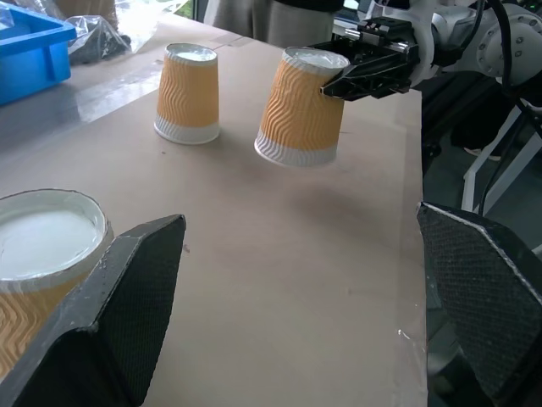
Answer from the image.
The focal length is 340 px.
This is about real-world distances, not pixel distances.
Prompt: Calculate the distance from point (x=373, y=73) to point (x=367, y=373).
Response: Close to 21.3 cm.

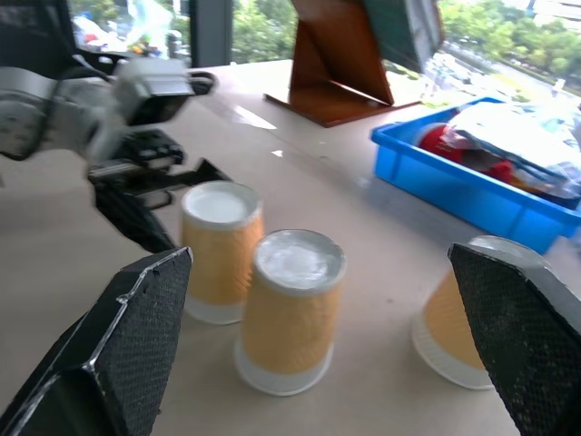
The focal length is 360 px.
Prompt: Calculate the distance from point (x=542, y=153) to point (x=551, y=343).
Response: Close to 43.0 cm.

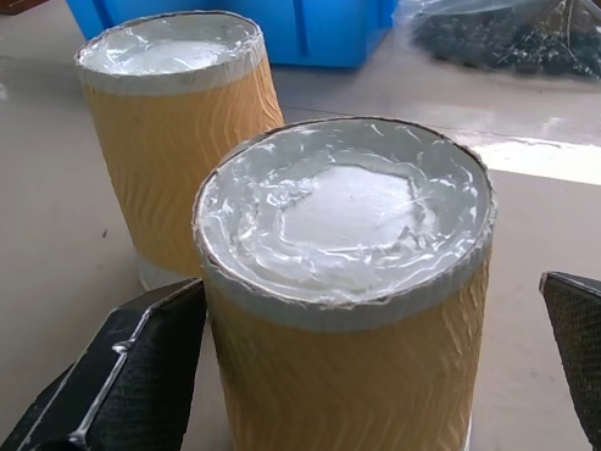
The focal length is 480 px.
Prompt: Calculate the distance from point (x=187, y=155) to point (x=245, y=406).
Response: Close to 8.0 cm.

